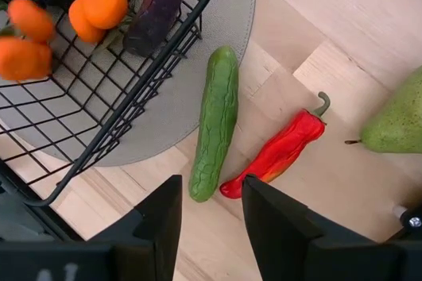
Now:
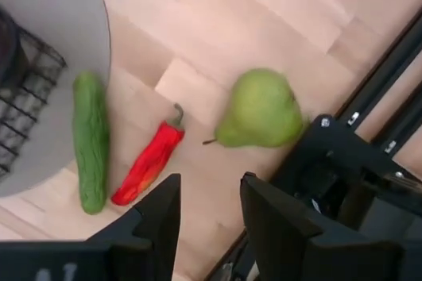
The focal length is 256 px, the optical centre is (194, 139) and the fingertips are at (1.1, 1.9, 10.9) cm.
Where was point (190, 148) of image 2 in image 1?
[325, 146]
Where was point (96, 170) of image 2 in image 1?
[218, 153]
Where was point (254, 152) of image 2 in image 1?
[402, 164]
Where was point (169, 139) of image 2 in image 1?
[310, 130]
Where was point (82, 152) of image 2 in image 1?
[209, 130]
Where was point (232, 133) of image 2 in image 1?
[394, 134]
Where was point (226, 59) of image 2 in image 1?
[388, 48]
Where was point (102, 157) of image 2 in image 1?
[226, 140]
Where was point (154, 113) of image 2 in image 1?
[287, 101]
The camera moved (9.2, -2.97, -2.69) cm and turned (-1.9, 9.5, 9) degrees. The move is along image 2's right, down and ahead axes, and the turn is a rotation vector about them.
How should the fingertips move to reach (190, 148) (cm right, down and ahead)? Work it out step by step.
Same point in image 1: (325, 146)
Lens distortion: small
Corrected for the turn = (325, 146) rotated by (1.9, -9.5, -9) degrees = (274, 121)
Shift in x = 274 - 190 = 84 px
Pixels from centre = 274 - 194 = 80 px
Depth = (focal length · move right - pixels from centre · move ahead) / shift = (256 · 9.2 - 80 · (-2.69)) / 84 = (2355.2 - (-215.2)) / 84 = 2570.4 / 84 = 30.6 cm
Right of the camera = (x - centre x) · depth / focal length = (190 - 194) · 30.6 / 256 = -0.5 cm
Down from the camera = (y - centre y) · depth / focal length = (148 - 139) · 30.6 / 256 = 1.1 cm
Offset = (right, down, depth) - fingertips = (-0.5, 1.1, 30.6) - (1.1, 1.9, 10.9) = (-1.6, -0.8, 19.7) cm
Between the fingers? no
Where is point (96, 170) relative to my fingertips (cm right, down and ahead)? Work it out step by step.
Same point in image 1: (218, 153)
Lens distortion: small
Corrected for the turn = (218, 153) rotated by (1.9, -9.5, -9) degrees = (177, 144)
Shift in x = 177 - 96 = 81 px
Pixels from centre = 177 - 194 = -17 px
Depth = (focal length · move right - pixels from centre · move ahead) / shift = (256 · 9.2 - (-17) · (-2.69)) / 81 = (2355.2 - 45.73) / 81 = 2309.47 / 81 = 28.5 cm
Right of the camera = (x - centre x) · depth / focal length = (96 - 194) · 28.5 / 256 = -10.9 cm
Down from the camera = (y - centre y) · depth / focal length = (170 - 139) · 28.5 / 256 = 3.5 cm
Offset = (right, down, depth) - fingertips = (-10.9, 3.5, 28.5) - (1.1, 1.9, 10.9) = (-12.0, 1.6, 17.6) cm
Between the fingers? no
